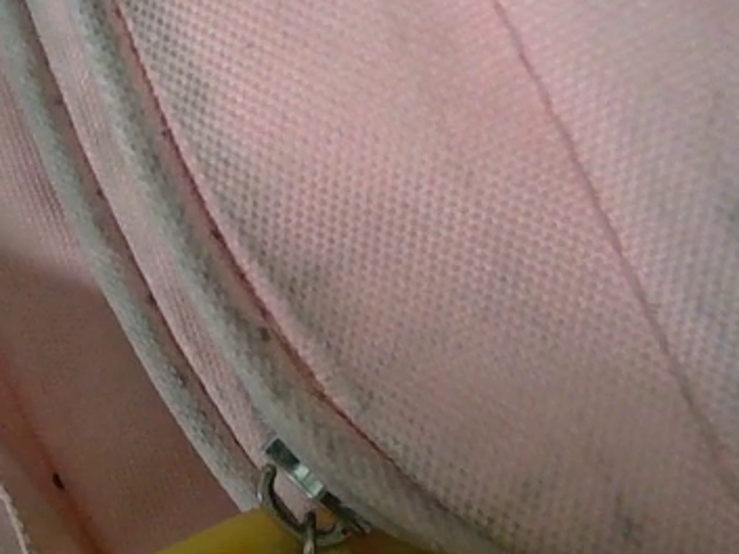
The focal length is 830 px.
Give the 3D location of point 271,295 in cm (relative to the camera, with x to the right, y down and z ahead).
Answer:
(-1.0, 0.2, 8.6)

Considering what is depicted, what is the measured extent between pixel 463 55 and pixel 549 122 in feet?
0.034

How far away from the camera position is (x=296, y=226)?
85 mm

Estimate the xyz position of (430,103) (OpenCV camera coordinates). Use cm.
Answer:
(0.6, -1.7, 8.1)

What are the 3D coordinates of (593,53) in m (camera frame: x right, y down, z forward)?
(0.021, -0.021, 0.078)

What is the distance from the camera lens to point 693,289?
8.0cm

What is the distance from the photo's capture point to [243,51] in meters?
0.084

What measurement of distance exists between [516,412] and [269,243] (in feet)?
0.098

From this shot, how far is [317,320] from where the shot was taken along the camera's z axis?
8.5 centimetres

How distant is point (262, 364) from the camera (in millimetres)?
86

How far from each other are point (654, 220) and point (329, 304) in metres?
0.032

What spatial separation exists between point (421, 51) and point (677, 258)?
0.031m

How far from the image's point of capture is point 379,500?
0.083 meters

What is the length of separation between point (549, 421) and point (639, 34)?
0.037 m

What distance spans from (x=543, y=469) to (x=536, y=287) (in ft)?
0.057

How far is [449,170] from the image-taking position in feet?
0.266

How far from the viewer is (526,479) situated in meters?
0.082

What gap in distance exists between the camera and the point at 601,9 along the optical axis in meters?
0.078
